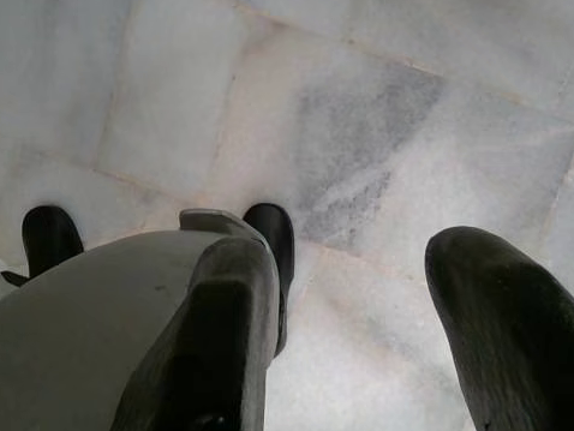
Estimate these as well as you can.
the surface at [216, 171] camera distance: 0.625 meters.
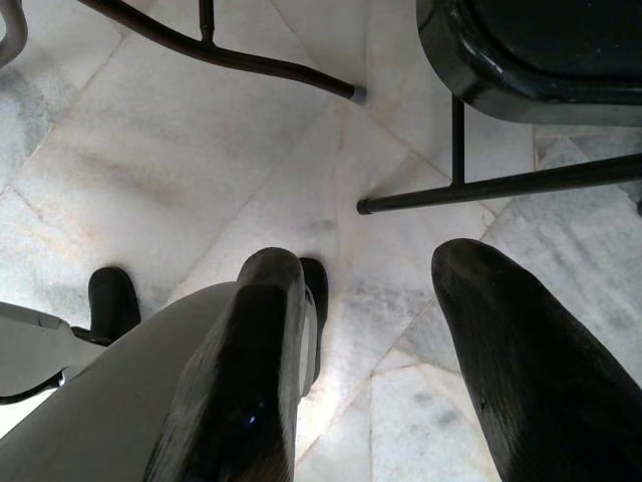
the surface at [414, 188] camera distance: 0.627 meters.
